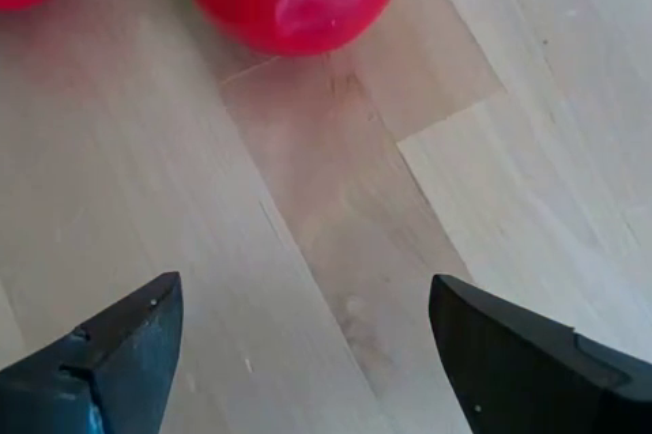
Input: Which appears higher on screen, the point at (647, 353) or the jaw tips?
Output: the jaw tips
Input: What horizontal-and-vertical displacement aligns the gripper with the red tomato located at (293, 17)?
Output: left 0.2 in, up 2.6 in
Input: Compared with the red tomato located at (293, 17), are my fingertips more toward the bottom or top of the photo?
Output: bottom
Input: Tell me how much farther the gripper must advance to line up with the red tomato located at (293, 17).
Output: about 1.6 in
